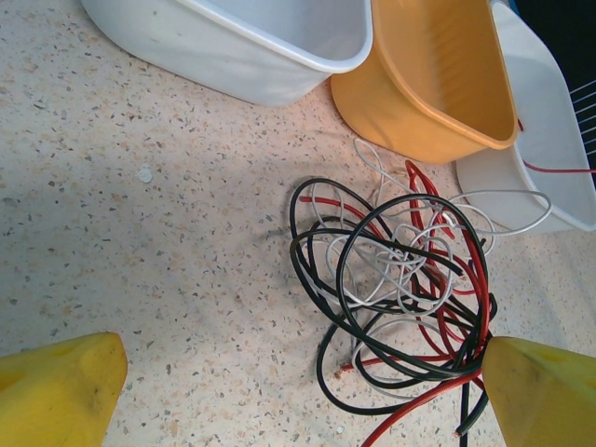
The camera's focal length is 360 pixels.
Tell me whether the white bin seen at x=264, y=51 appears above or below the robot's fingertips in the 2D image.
In the 2D image, the white bin seen at x=264, y=51 is above the robot's fingertips.
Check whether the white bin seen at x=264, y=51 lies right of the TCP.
no
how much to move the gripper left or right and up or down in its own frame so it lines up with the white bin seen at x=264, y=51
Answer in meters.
Aligning the claw with the white bin seen at x=264, y=51 in the gripper's frame takes 0.020 m to the left and 0.067 m up.
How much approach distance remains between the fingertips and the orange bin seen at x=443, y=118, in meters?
Around 0.170 m to go.
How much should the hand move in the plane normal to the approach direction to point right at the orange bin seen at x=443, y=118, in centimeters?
Shift 8.9 cm to the right and 2.7 cm up.
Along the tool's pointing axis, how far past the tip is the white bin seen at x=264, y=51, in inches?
5.0 in in the pointing direction.
